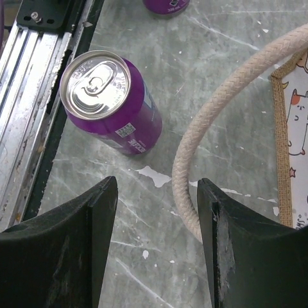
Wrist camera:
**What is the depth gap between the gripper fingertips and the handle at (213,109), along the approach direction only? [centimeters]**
1.5

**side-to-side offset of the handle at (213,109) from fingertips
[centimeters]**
right 2.6

